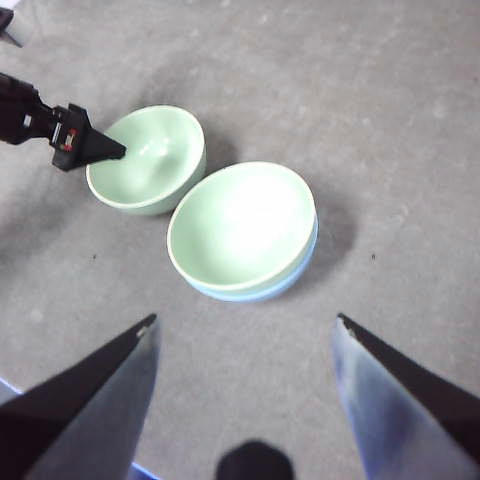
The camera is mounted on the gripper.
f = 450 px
1. Is the blue bowl at (285, 284) sitting left or right of the fingertips?
right
2. Would a 10 cm advance of the TCP along its approach vector fall short of the blue bowl at (285, 284)?
yes
